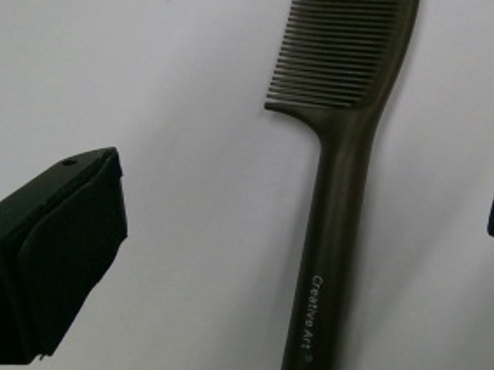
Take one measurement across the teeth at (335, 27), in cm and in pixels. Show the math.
Real size ≈ 4.3 cm
Edges: (291, 17), (389, 41)
Size in the image = sqrt((389 - 291)^2 + (41 - 17)^2) = 101 px
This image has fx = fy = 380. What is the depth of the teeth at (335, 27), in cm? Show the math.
Distance from the camera = focal length * real size / size in the image = 380 * 4.3 / 101 = 16.2 cm
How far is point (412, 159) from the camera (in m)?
0.150
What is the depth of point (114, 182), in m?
0.089
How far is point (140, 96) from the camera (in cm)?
17.1
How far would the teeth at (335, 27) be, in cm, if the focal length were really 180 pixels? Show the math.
Distance from the camera = focal length * real size / size in the image = 180 * 4.3 / 101 = 7.7 cm
